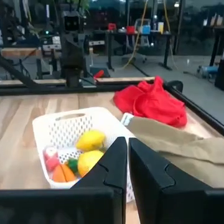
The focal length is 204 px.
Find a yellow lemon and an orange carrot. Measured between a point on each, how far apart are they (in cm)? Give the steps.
Yellow lemon: at (91, 139), depth ≈ 40.6 cm
Orange carrot: at (65, 170), depth ≈ 32.8 cm
Difference across the image ≈ 5.1 cm
Depth difference = 40.6 - 32.8 = 7.8 cm
Distance = √(difference across the image² + depth difference²) = √(5.1² + 7.8²) = 9.3 cm
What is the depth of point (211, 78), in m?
4.096
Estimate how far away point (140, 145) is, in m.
0.094
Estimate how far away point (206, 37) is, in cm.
453.9
